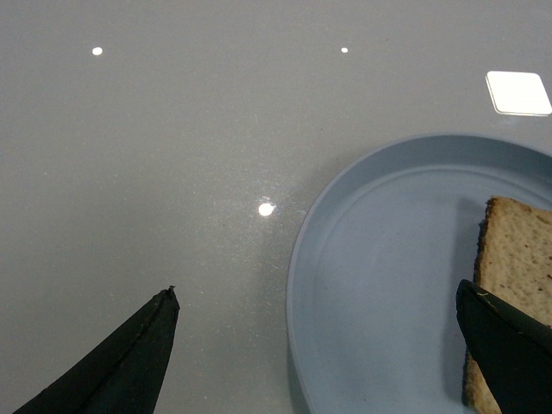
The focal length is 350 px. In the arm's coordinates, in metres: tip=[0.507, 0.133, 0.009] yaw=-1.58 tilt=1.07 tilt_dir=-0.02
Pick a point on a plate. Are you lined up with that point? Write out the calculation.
Plate: at (385, 247)
Spot straight below the gripper: (290, 329)
Gap right in the picture ≈ 0.056 m
Gap up in the picture ≈ 0.050 m
Picture right, in the arm's axes = (cos(yaw), sin(yaw)) = (cos(-1.58), sin(-1.58)) = (-0.009, -1.000)
Picture up, in the arm's axes = (-sin(yaw), cos(yaw)) = (1.000, -0.009)
Move = gap right * picture right + gap up * picture up = 0.056 * (-0.009, -1.000) + 0.050 * (1.000, -0.009) = (0.049, -0.056) m
Target = tip + move = (0.507, 0.133) + (0.049, -0.056) = (0.556, 0.077) m
Length of the move = sqrt(0.049^2 + (-0.056)^2) = 0.074 m
Lined up (within 0.02 m)? 0.074 >= 0.02, so no
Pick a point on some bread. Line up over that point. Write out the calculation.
Bread: at (514, 256)
Spot straight below the gripper: (290, 329)
Gap right in the picture ≈ 0.111 m
Gap up in the picture ≈ 0.035 m
Picture right, in the arm's axes = (cos(yaw), sin(yaw)) = (cos(-1.58), sin(-1.58)) = (-0.009, -1.000)
Picture up, in the arm's axes = (-sin(yaw), cos(yaw)) = (1.000, -0.009)
Move = gap right * picture right + gap up * picture up = 0.111 * (-0.009, -1.000) + 0.035 * (1.000, -0.009) = (0.034, -0.111) m
Target = tip + move = (0.507, 0.133) + (0.034, -0.111) = (0.541, 0.022) m
Length of the move = sqrt(0.034^2 + (-0.111)^2) = 0.116 m
Lined up before moving (within 0.02 m)? 0.116 >= 0.02, so no
